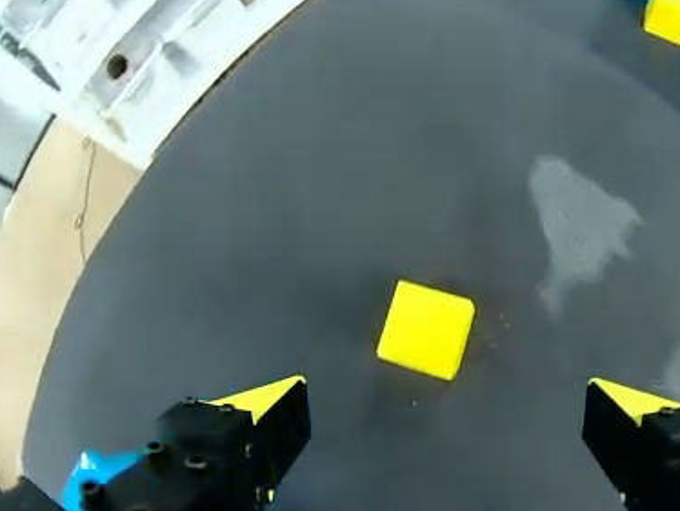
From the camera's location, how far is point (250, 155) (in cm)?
23.3

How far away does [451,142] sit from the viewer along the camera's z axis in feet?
0.613

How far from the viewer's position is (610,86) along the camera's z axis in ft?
0.529

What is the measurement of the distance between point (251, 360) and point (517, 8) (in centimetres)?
27.2

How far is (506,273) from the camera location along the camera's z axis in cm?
16.1

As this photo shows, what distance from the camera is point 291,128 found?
22.7 centimetres

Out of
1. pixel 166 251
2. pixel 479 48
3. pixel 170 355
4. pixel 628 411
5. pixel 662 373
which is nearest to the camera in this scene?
pixel 628 411

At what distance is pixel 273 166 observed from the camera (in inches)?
8.81

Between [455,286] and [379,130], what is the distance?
9.7 centimetres

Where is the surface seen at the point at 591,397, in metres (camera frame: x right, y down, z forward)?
(0.070, 0.043, 0.087)

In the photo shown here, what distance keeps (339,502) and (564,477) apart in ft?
0.354

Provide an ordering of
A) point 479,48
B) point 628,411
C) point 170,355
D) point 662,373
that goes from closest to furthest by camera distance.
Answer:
point 628,411 → point 662,373 → point 479,48 → point 170,355

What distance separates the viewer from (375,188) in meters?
0.196

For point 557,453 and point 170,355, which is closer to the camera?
point 557,453

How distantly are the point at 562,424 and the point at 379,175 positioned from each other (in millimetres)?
152

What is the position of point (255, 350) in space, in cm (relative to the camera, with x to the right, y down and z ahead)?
(-4.7, 4.9, 19.8)

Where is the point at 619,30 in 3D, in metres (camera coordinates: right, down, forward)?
(0.169, -0.150, 0.166)

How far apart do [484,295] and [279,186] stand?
0.128 meters

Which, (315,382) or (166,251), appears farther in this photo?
(166,251)

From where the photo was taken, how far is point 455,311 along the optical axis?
137 mm

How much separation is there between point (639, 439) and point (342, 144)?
0.639 ft

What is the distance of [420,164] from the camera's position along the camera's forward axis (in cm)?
19.0

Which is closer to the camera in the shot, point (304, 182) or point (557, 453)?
point (557, 453)
